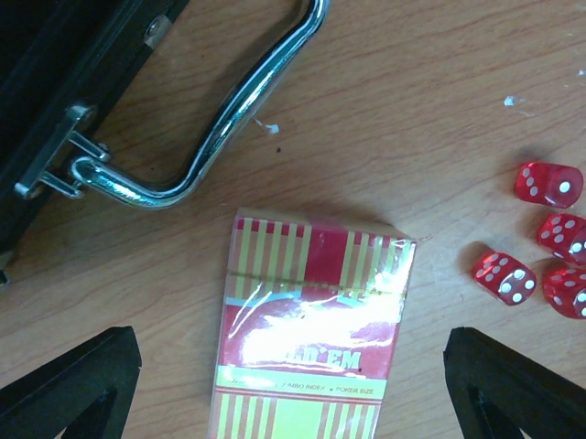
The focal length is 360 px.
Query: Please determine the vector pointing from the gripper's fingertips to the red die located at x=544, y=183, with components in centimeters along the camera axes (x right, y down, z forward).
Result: (9.5, -4.9, 3.8)
